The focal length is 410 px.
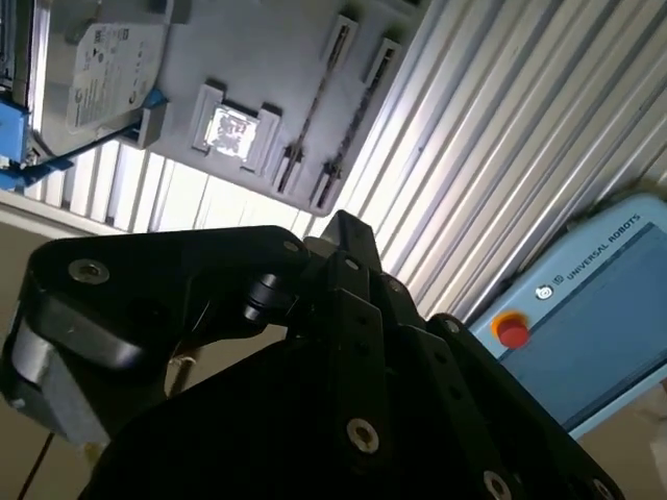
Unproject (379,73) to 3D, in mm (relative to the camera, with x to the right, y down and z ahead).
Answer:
(35, -131, 305)

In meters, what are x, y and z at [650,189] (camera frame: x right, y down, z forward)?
(0.297, -0.056, 0.381)

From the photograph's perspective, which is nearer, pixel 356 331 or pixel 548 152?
pixel 356 331

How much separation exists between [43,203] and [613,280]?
545 mm

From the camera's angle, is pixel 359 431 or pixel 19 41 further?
pixel 19 41

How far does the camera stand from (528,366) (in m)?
0.449

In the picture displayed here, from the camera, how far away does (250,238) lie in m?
0.107

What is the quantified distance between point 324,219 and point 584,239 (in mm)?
238

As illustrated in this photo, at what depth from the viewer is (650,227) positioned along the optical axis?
1.201 feet

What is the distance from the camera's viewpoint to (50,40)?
0.605 feet

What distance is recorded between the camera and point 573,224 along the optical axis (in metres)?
0.384

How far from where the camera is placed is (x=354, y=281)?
110 millimetres

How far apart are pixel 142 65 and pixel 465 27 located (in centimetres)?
23.9

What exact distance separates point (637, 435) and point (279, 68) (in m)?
0.626

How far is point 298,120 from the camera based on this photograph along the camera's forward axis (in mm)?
337

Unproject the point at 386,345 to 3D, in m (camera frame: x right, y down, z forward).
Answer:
(0.013, 0.024, 0.104)

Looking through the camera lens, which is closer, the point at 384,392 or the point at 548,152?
the point at 384,392

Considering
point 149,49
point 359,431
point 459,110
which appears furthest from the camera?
point 459,110

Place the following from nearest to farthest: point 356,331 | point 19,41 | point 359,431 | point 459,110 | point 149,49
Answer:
point 359,431, point 356,331, point 19,41, point 149,49, point 459,110

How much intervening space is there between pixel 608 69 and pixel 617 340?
0.895 ft

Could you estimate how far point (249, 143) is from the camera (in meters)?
0.336

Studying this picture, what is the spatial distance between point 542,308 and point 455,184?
155 millimetres

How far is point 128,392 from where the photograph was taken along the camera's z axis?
0.068m
